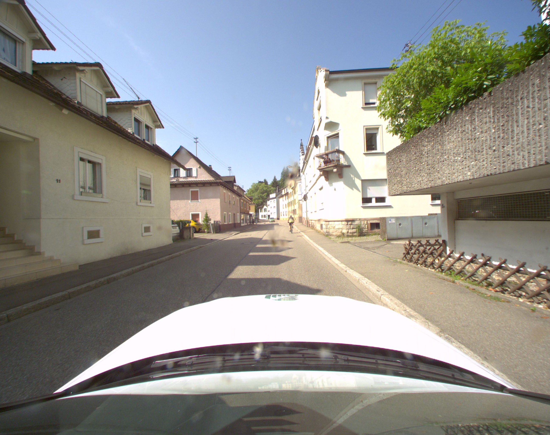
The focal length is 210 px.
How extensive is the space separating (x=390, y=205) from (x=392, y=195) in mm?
8522

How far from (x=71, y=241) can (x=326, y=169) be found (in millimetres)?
13205

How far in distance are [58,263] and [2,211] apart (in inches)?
86.8

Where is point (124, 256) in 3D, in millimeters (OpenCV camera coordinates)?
(-6681, 1718, 8911)

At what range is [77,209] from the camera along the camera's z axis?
7200mm

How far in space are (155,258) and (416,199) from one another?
50.7 ft

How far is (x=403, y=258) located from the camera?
614 centimetres

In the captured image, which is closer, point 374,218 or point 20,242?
point 20,242

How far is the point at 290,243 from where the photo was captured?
11.7 meters

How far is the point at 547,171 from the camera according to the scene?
128 inches

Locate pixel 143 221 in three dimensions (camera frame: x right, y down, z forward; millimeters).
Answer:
(-6924, 274, 10563)

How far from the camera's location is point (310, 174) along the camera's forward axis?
2446cm

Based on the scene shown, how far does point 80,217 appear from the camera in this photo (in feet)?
23.9

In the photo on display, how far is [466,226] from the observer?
18.5 ft

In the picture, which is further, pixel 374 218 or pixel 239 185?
pixel 239 185

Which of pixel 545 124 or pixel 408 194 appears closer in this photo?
pixel 545 124

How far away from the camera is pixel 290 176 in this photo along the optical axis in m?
65.6

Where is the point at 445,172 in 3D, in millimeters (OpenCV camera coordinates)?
(3340, -860, 4132)

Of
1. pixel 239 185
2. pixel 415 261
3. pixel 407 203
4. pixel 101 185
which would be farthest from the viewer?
pixel 239 185

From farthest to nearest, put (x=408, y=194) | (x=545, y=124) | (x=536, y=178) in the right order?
(x=408, y=194) → (x=536, y=178) → (x=545, y=124)

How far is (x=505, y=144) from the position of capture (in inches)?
119

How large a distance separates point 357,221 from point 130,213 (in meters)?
12.9

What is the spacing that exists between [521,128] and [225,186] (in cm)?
2469
